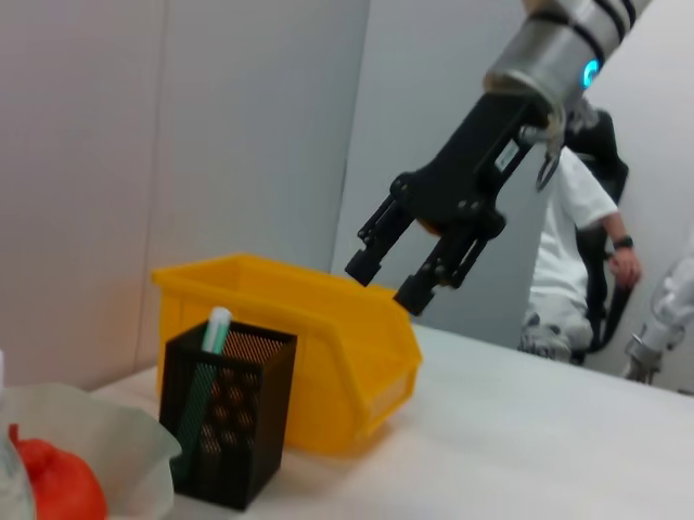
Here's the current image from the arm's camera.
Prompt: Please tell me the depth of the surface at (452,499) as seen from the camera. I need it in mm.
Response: Roughly 501 mm.

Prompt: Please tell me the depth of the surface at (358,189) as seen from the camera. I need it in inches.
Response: Roughly 40.9 in.

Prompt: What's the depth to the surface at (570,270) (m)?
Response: The surface at (570,270) sits about 2.235 m away.

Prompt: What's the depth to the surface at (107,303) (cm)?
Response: 60.4 cm, roughly.

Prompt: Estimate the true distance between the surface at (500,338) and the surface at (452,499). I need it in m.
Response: Approximately 0.727 m.

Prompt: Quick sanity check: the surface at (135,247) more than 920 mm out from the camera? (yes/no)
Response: no

